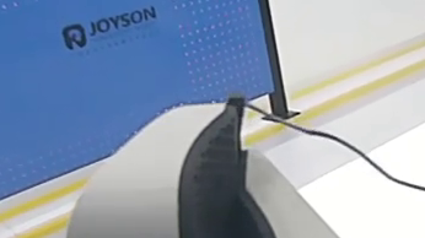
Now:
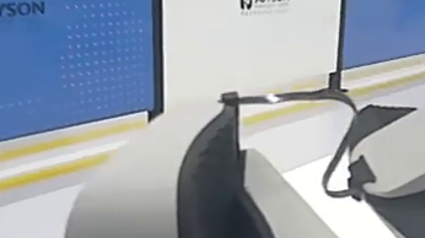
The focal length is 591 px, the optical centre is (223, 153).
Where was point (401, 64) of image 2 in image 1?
out of view
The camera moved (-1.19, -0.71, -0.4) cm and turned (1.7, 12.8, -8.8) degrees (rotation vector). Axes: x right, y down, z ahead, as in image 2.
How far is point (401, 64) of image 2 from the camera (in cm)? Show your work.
Same point in image 1: out of view, so can't triangulate
Depth by eye ≈ 421.9 cm
